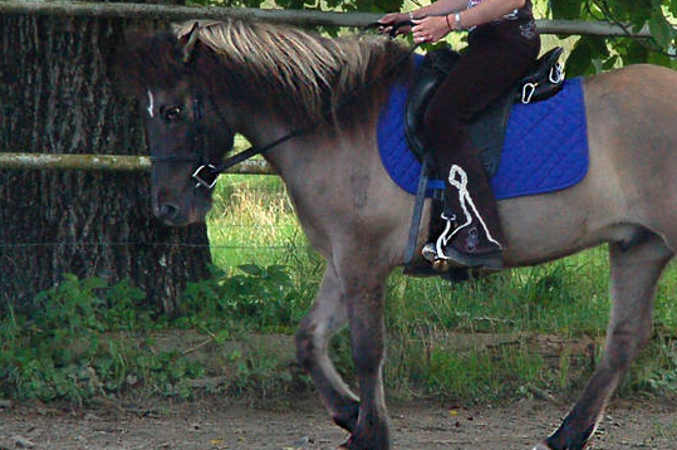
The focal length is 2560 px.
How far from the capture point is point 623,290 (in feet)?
33.0

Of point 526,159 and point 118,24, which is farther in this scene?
point 118,24

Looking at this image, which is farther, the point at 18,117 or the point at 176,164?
the point at 18,117

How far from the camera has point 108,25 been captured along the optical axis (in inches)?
462

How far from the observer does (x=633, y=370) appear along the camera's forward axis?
12.0m

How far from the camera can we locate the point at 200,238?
1247 cm

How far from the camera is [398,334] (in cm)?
1186

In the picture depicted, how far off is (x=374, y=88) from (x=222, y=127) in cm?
61

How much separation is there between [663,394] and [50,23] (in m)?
3.32

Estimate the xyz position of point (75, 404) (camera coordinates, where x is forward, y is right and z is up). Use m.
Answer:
(11.06, -1.14, -0.77)

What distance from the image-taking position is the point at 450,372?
11772 millimetres

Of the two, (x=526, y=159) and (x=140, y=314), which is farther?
(x=140, y=314)

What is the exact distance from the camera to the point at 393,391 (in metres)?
11.7

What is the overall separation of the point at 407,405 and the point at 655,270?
200 centimetres

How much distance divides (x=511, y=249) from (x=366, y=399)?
78cm

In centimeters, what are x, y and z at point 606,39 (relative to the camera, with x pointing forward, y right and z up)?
(1266, 133, 92)

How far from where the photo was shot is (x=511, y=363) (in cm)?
1191

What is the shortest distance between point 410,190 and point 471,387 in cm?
259

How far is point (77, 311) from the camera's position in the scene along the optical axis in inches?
449

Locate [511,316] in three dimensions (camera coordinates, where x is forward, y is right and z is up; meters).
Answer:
(12.49, 0.85, -0.44)

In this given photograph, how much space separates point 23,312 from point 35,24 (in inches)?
52.2
